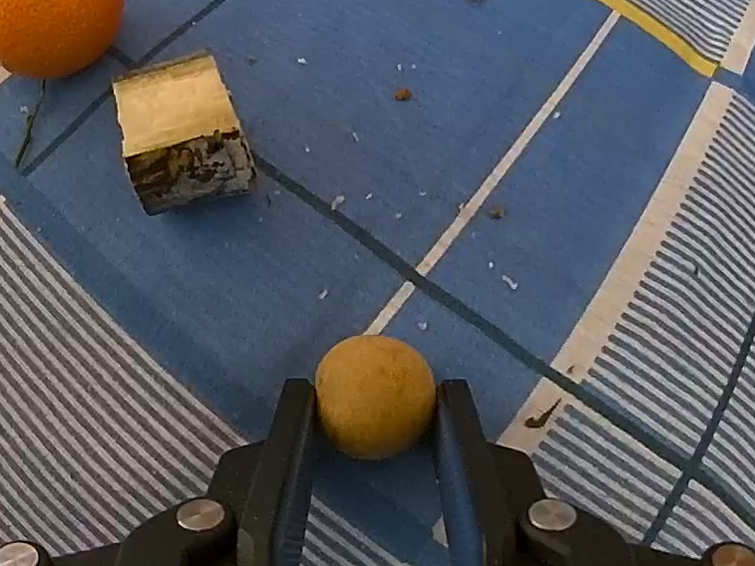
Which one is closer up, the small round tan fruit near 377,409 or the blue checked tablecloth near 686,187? It's the small round tan fruit.
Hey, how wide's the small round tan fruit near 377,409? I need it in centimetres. 2.3 cm
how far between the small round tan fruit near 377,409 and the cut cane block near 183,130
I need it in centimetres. Somewhere around 6.6 cm.
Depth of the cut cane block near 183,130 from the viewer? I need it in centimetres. Around 11.7 cm.
